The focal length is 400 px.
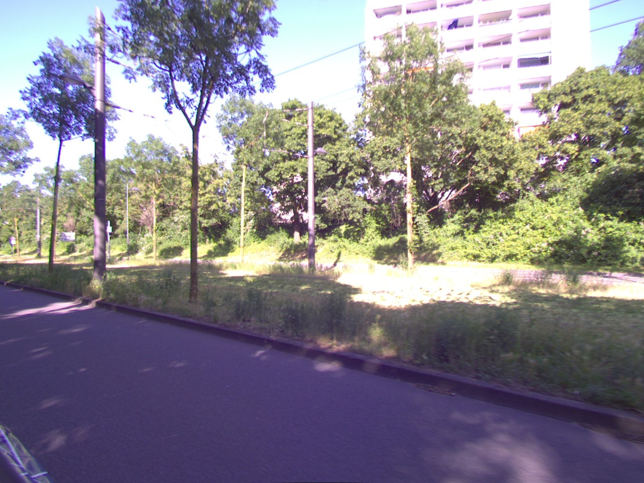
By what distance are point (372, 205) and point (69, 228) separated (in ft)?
186

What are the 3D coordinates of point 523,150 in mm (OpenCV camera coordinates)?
(12018, -5287, 23848)

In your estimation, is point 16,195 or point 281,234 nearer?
point 281,234

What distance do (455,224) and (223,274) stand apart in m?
17.4

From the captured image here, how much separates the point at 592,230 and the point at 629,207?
10.1 feet

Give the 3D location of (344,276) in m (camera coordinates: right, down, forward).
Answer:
(0.92, 1.35, 16.13)

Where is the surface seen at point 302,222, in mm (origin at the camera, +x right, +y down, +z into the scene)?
(-2011, -1826, 40691)

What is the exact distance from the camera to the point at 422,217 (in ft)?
91.1

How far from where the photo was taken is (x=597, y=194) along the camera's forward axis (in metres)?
25.2

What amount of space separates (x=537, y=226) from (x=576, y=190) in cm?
394

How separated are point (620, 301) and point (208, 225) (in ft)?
123

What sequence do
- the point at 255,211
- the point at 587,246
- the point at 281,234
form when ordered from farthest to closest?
1. the point at 255,211
2. the point at 281,234
3. the point at 587,246

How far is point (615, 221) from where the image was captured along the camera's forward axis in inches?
822

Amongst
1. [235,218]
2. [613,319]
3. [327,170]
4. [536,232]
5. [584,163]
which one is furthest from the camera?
[235,218]

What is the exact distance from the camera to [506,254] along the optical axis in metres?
22.9

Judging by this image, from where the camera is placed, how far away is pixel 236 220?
42237 millimetres

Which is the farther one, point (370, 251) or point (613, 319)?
point (370, 251)

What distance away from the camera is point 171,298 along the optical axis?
918 cm

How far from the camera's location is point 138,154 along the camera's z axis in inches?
1136

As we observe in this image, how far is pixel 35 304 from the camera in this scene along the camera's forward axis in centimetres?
1057

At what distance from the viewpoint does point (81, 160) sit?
34.9 metres

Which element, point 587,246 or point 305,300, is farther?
point 587,246

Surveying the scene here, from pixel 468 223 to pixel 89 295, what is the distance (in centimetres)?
2357
